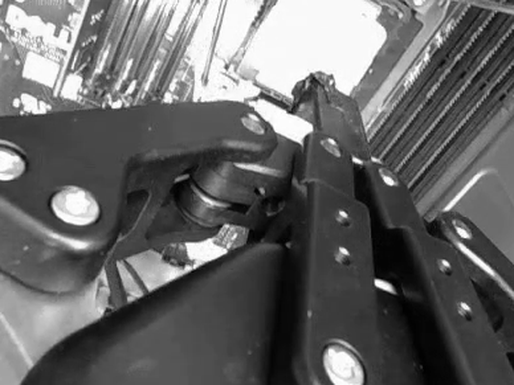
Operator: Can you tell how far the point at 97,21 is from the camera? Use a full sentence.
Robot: In this image, the depth of the point at 97,21 is roughly 19.2 cm.
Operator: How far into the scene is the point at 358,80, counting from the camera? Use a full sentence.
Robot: The point at 358,80 sits 20.6 cm from the camera.
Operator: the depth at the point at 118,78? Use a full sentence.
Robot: The point at 118,78 sits 21.6 cm from the camera.
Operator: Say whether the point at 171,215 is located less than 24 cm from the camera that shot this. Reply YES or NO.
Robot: YES
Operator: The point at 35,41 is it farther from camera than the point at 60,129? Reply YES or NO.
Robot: YES
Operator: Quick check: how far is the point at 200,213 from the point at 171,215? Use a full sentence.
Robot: The vector from the point at 200,213 to the point at 171,215 has a length of 0.6 cm.
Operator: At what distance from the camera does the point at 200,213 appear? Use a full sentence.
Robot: The depth at the point at 200,213 is 11.4 cm.
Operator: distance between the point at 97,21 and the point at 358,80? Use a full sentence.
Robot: The segment joining the point at 97,21 and the point at 358,80 has a length of 10.2 cm.
